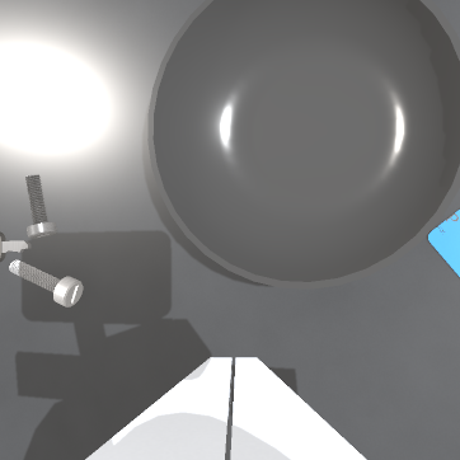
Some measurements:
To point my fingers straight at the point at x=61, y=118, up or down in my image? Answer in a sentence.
In this camera frame, the fingers aim at the point at x=61, y=118 once they move up.
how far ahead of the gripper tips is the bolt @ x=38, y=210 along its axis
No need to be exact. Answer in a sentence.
Only counting the approach direction, the bolt @ x=38, y=210 is forward of the fingertip plane by 6 in.
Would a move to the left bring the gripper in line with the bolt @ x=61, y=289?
yes
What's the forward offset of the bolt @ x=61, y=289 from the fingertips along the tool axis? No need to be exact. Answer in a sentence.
The fingertips would draw level with the bolt @ x=61, y=289 after a forward move of 5 in.
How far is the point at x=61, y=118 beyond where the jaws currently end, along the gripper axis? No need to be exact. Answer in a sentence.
The axial distance from the jaws to the point at x=61, y=118 is 7 in.
